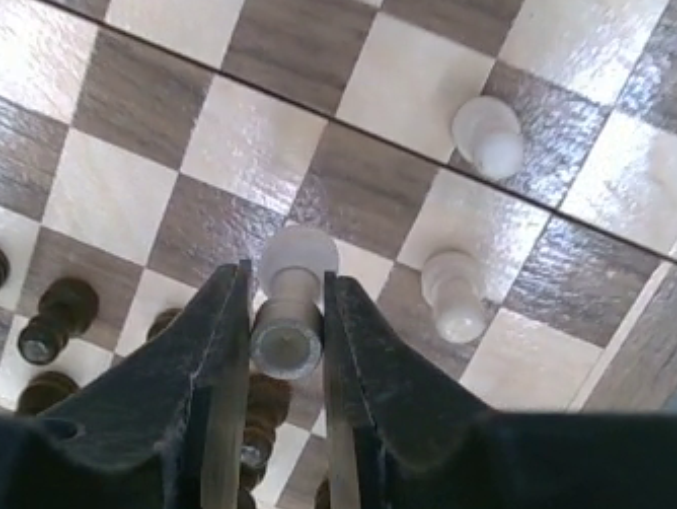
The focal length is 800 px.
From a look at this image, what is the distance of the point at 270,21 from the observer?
186 mm

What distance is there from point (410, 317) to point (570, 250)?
4.5 cm

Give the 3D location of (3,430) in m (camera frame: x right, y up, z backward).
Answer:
(-0.015, -0.008, -0.036)

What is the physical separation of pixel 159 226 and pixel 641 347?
0.132 metres

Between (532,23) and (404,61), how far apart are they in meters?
0.031

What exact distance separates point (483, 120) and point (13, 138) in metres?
0.119

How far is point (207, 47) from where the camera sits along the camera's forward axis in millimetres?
189

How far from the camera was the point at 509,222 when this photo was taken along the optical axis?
8.01 inches

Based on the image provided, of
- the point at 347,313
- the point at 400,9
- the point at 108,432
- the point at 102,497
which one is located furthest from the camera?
the point at 400,9

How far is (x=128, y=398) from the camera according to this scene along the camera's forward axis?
85mm

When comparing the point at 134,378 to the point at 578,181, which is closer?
the point at 134,378

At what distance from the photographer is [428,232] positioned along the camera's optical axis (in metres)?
0.205

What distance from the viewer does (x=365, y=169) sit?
0.200 metres

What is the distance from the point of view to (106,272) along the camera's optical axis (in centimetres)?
21.5

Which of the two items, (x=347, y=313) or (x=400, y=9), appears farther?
(x=400, y=9)

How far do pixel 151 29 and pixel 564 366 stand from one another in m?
0.139

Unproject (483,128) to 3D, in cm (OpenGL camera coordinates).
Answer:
(3.2, 2.8, -17.5)

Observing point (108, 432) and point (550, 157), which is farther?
point (550, 157)

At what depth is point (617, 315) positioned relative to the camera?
21.2cm

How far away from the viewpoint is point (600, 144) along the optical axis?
19.4 cm

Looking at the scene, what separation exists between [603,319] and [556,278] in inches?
0.68

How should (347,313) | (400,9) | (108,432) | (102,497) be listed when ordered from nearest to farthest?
(102,497) < (108,432) < (347,313) < (400,9)

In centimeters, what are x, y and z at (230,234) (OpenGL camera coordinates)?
(-2.9, 0.6, -20.9)
